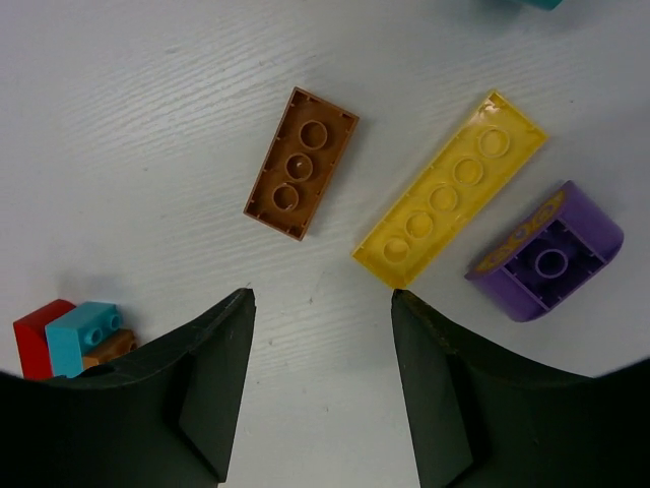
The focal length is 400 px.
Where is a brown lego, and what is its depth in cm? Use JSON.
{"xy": [315, 131], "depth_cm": 18.1}
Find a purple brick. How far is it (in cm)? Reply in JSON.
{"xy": [567, 239], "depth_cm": 16.7}
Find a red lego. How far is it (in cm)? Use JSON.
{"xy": [30, 327], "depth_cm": 20.9}
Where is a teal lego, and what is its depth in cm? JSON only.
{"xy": [75, 332], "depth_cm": 20.4}
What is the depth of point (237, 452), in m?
0.249
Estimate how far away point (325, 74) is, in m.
0.181
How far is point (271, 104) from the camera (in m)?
0.188
